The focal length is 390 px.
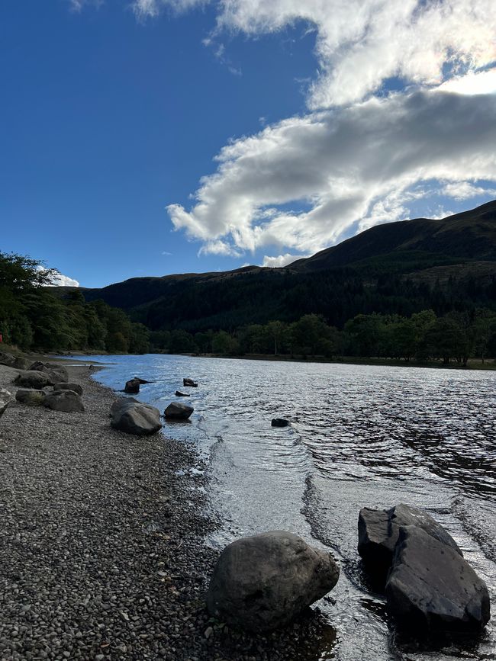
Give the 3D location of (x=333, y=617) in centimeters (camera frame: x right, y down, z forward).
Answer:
(156, 527, 708)

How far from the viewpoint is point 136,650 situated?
5.65 m

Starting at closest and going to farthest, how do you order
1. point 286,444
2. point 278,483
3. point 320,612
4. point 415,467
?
point 320,612
point 278,483
point 415,467
point 286,444

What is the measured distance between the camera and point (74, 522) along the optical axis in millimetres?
9312

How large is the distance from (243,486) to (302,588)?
752 centimetres

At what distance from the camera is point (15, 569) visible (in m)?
7.17

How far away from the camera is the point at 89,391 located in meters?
37.7

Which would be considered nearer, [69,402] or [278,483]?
[278,483]

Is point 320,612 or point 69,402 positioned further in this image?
point 69,402

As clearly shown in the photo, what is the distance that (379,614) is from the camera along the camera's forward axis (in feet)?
23.9

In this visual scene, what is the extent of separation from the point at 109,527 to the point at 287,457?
10.4 meters

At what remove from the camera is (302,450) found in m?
19.8

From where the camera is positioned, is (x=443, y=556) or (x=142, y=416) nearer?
(x=443, y=556)

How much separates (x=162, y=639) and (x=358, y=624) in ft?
11.4

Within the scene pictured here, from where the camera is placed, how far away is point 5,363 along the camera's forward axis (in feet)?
146

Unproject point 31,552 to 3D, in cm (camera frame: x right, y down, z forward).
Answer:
(-437, 448, 780)

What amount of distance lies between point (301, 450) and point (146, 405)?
973 centimetres

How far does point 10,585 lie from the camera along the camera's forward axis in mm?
6695

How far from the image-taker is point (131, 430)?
20516 mm

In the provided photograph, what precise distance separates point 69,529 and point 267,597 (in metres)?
5.10

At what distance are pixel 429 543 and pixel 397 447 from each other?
45.9 ft

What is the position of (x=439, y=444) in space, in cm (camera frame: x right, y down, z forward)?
(1084, 642, 2183)

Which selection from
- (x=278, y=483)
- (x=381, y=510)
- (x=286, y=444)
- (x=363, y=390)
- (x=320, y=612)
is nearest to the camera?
(x=320, y=612)
